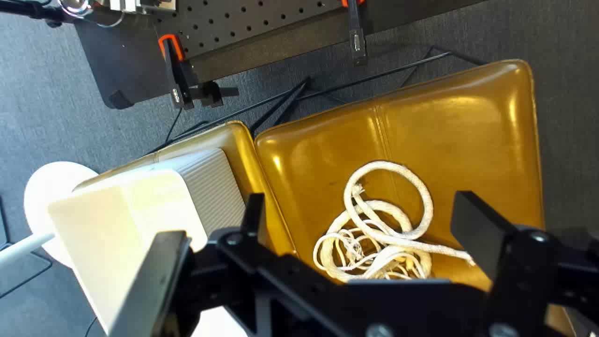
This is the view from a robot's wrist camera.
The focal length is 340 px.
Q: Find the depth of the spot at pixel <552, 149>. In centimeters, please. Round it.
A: 114 cm or so.
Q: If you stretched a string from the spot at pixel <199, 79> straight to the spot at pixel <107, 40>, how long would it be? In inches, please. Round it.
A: Close to 6 in.
